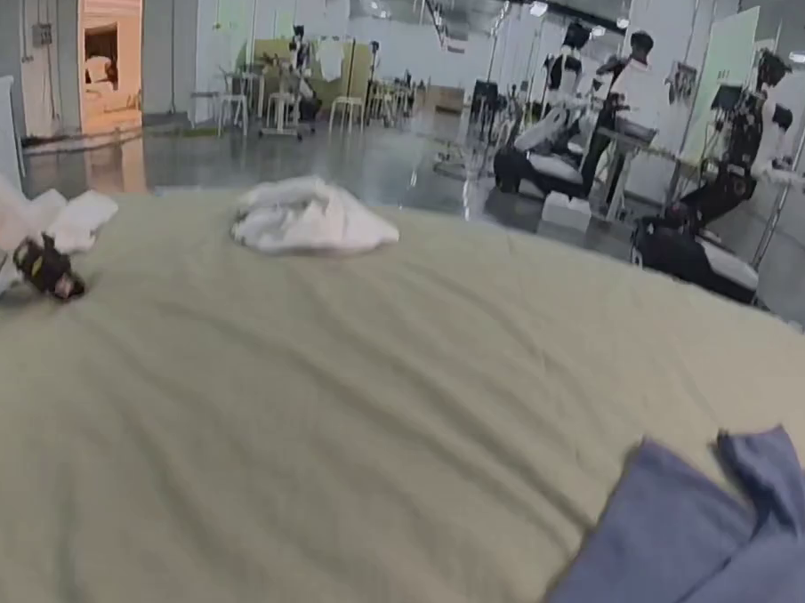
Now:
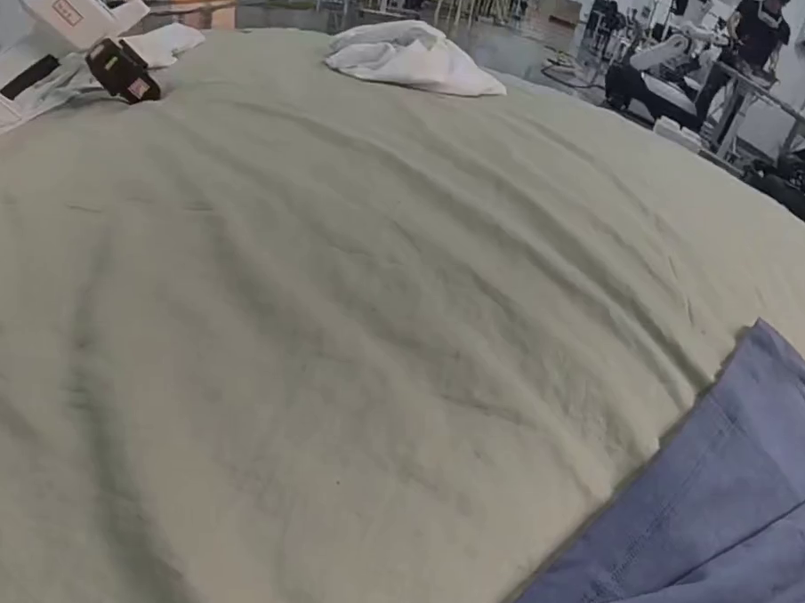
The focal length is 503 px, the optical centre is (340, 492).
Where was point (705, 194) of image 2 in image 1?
[593, 309]
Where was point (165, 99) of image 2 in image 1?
[88, 295]
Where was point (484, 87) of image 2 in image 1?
[377, 237]
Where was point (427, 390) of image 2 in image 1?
out of view
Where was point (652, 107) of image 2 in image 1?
[540, 184]
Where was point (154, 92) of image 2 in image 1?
[78, 288]
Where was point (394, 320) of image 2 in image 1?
[319, 543]
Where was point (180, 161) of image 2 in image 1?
[114, 381]
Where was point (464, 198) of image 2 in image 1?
[367, 391]
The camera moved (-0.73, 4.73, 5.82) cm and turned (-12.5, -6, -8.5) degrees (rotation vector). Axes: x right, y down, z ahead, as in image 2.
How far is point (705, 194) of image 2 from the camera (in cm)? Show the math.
Same point in image 1: (593, 309)
Lens distortion: too large to triangulate
Estimated depth ≈ 45.3 cm
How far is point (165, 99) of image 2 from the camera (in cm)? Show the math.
Same point in image 1: (88, 295)
Lens distortion: too large to triangulate
Estimated depth ≈ 40.0 cm
